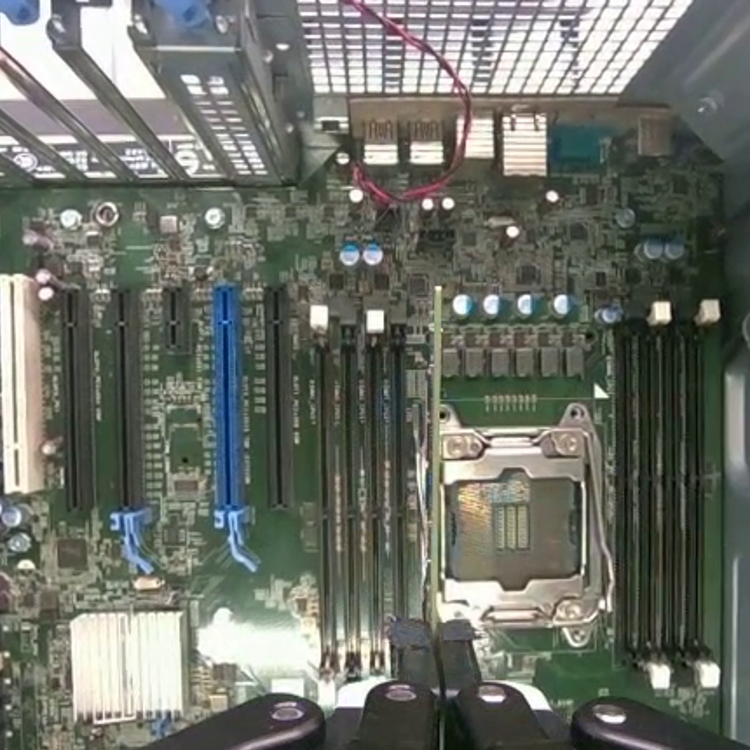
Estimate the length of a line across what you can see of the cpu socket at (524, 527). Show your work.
Real size ~ 8.3 cm
Opposite edges: (524, 428), (524, 627)
Apparent size = 627 - 428 = 199 px
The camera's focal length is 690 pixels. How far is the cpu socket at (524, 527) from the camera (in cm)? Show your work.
Distance = focal length * real size / apparent size = 690 * 8.3 / 199 = 28.8 cm
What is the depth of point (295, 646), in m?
0.29
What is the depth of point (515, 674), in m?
0.29
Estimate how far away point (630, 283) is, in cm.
28.9
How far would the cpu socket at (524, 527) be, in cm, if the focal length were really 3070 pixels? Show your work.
Distance = focal length * real size / apparent size = 3070 * 8.3 / 199 = 128.0 cm
